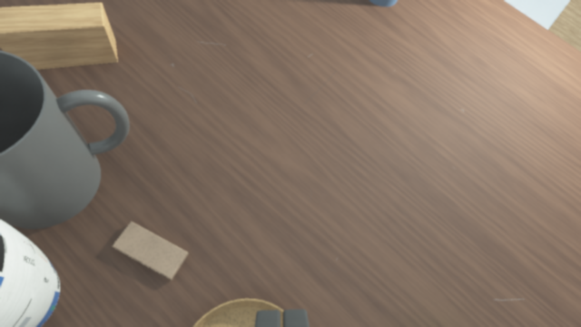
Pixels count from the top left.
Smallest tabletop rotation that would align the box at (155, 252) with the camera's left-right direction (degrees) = 26
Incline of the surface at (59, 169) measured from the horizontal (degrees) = 90
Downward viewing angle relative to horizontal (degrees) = 62
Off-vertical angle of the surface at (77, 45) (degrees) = 0
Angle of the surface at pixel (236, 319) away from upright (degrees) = 90
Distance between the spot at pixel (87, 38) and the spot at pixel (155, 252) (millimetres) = 206
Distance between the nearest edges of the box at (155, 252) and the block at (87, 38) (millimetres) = 172
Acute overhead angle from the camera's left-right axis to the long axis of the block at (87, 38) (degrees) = 17
